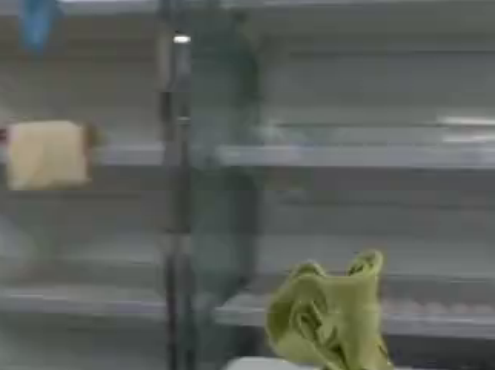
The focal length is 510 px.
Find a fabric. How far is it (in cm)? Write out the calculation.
Pixel: (45, 145)
Endpoints: (45, 121), (48, 187)
Span in pixels = √((48 - 45)² + (187 - 121)²) = 66 px
Physical span ≈ 15.2 cm
Depth = focal length × physical span / span in pixels = 510 × 15.2 / 66 = 117.5 cm
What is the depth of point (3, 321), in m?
1.63
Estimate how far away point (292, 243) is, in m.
1.50
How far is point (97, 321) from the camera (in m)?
1.58
